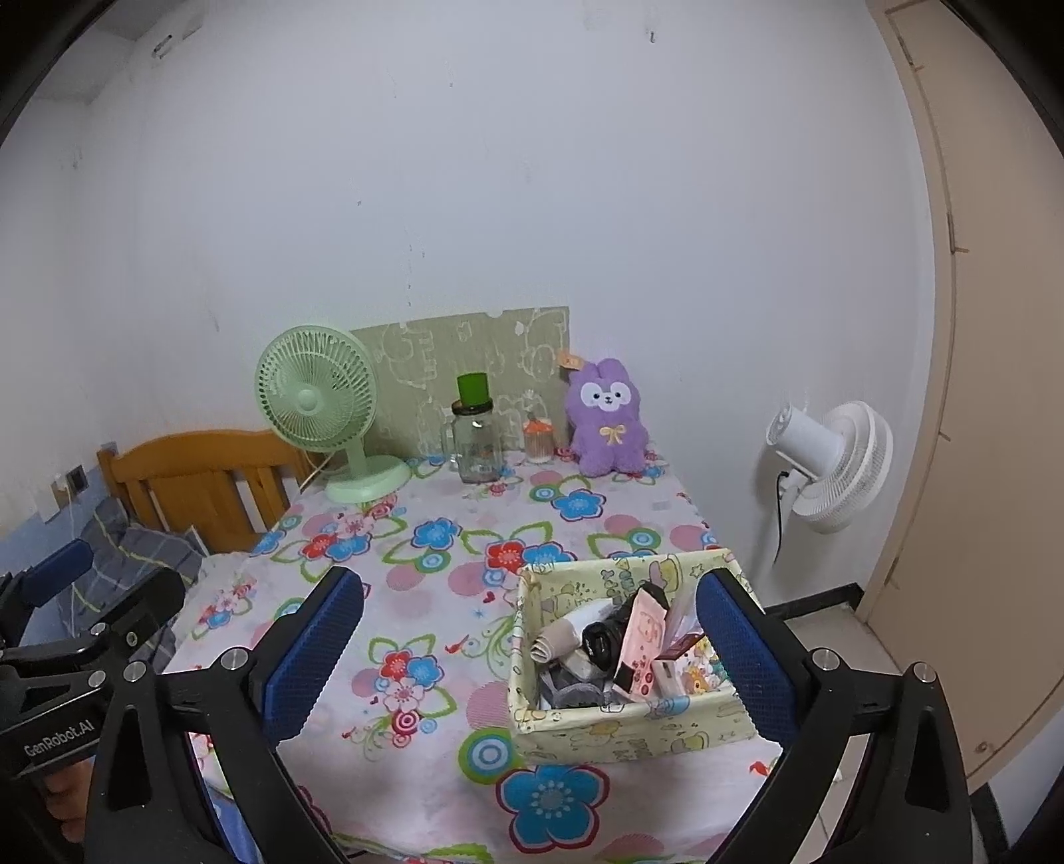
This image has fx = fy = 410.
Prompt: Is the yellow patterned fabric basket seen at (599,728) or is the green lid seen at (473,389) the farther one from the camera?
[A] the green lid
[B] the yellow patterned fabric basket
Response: [A] the green lid

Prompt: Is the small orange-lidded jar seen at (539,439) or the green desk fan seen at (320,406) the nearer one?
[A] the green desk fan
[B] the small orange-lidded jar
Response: [A] the green desk fan

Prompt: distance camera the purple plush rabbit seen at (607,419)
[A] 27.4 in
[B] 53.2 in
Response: [A] 27.4 in

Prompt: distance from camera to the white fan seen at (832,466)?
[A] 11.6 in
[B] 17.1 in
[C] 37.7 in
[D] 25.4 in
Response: [D] 25.4 in

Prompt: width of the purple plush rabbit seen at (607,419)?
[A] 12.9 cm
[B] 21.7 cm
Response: [A] 12.9 cm

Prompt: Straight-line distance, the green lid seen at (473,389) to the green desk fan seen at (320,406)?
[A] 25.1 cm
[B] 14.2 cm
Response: [A] 25.1 cm

